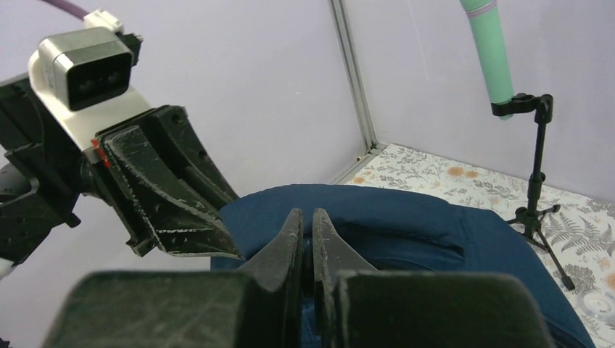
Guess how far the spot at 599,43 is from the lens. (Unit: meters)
0.489
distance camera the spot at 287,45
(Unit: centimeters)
76.8
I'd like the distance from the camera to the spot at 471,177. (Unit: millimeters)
785
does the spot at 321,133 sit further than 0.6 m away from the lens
Yep.
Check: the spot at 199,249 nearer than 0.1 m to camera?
Nope.
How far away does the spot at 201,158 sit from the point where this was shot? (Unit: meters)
0.234
